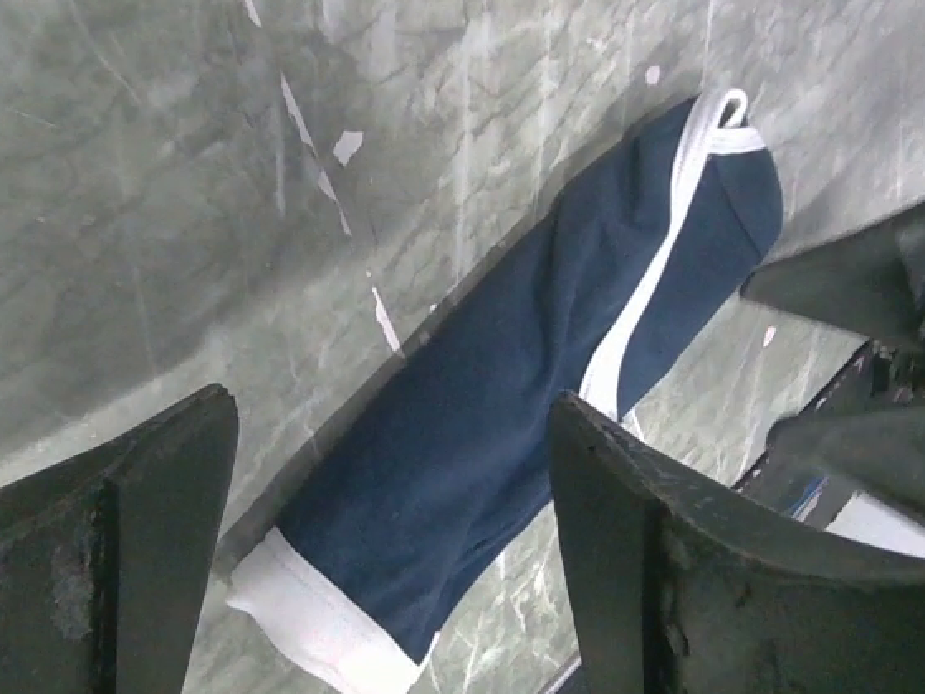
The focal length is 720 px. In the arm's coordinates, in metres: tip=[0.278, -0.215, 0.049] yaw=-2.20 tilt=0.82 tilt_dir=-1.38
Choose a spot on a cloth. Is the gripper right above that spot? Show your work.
Cloth: at (581, 318)
Going straight down, the gripper lands at: (299, 344)
Offset right in the picture ≈ 0.083 m
Offset up in the picture ≈ -0.003 m
Picture right, in the arm's axes = (cos(yaw), sin(yaw)) = (cos(-2.20), sin(-2.20)) = (-0.589, -0.808)
Picture up, in the arm's axes = (-sin(yaw), cos(yaw)) = (0.808, -0.589)
Move = offset right × picture right + offset up × picture up = 0.083 × (-0.589, -0.808) + (-0.003) × (0.808, -0.589) = (-0.051, -0.065) m
Goal = tip + move = (0.278, -0.215) + (-0.051, -0.065) = (0.227, -0.280) m
Length of the move = √((-0.051)² + (-0.065)²) = 0.083 m
Lined up (within 0.02 m)? 0.083 ≥ 0.02, so no
